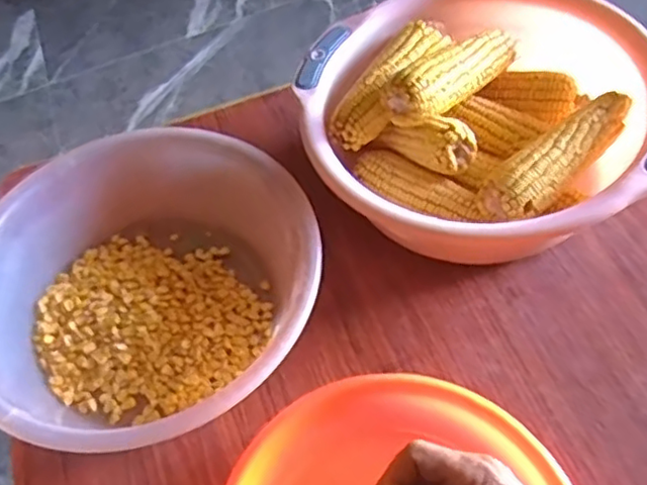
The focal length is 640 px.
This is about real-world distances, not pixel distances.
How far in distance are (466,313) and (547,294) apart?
0.068m

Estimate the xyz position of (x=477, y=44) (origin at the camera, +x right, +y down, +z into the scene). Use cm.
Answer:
(13.1, -16.9, 55.7)

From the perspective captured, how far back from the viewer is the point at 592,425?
18.80 inches

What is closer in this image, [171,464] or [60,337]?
[171,464]

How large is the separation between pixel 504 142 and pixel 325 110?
0.162 m

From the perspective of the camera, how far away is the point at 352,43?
1.956ft

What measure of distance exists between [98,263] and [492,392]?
1.188 feet

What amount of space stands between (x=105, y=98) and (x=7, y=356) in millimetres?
1067

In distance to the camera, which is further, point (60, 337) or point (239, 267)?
point (239, 267)

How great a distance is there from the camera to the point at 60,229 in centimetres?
57.1

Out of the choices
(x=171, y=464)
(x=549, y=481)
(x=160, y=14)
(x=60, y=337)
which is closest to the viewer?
(x=549, y=481)

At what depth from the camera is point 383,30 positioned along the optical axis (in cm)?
61.2

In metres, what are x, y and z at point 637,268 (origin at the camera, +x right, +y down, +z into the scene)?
(0.260, 0.021, 0.548)

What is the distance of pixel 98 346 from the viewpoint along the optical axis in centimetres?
52.7

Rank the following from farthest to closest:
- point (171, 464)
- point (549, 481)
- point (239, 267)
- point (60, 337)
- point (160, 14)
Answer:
point (160, 14) → point (239, 267) → point (60, 337) → point (171, 464) → point (549, 481)

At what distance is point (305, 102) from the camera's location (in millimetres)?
557

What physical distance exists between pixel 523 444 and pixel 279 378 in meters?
0.188

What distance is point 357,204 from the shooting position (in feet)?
1.611

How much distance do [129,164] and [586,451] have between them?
17.35 inches

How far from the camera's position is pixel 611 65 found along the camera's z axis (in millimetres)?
581

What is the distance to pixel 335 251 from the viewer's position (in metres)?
0.587

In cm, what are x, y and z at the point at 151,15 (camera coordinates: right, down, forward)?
(-44.9, -59.2, 165.1)

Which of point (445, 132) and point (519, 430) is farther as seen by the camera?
point (445, 132)
